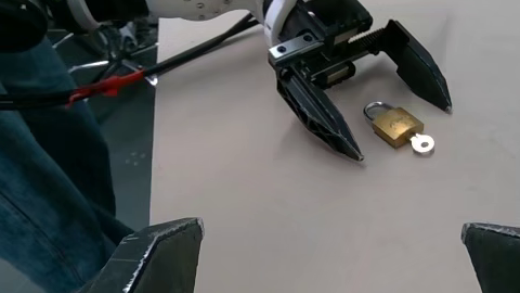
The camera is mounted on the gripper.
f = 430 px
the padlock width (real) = 2.6 centimetres
